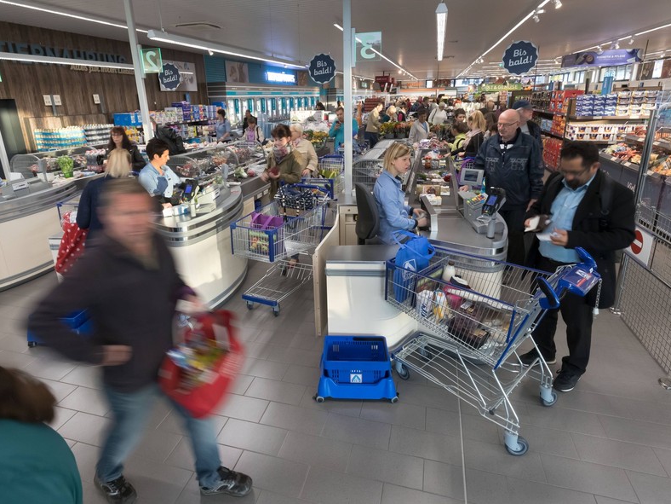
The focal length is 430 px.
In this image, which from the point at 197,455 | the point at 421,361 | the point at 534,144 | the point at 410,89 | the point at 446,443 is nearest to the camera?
the point at 197,455

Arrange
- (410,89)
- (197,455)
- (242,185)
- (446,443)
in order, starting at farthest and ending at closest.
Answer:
1. (410,89)
2. (242,185)
3. (446,443)
4. (197,455)

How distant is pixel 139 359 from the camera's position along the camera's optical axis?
6.48 ft

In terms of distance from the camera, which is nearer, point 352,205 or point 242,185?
point 352,205

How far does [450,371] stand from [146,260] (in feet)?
8.87

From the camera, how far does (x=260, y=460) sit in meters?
2.84

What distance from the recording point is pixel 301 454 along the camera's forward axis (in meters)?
2.89

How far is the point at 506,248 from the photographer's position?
3368 millimetres

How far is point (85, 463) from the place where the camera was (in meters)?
2.84

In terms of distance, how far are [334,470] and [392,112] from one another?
47.8ft

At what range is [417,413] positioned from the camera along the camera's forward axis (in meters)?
3.26

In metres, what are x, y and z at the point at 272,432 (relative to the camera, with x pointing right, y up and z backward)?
(-0.46, -1.31, -3.08)

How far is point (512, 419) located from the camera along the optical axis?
10.3 ft

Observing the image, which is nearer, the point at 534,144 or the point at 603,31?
the point at 534,144

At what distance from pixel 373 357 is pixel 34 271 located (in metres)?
5.02

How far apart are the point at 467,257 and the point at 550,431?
1.36 m

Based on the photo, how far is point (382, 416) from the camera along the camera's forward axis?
127 inches

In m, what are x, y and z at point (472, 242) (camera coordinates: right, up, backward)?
(1.06, 0.07, -3.34)

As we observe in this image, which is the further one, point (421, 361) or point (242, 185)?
point (242, 185)

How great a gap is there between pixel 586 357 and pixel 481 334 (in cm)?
122

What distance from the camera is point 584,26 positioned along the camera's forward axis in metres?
13.3

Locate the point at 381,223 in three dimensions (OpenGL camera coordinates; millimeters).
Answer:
(423, 261, -3978)

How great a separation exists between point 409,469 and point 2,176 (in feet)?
38.4
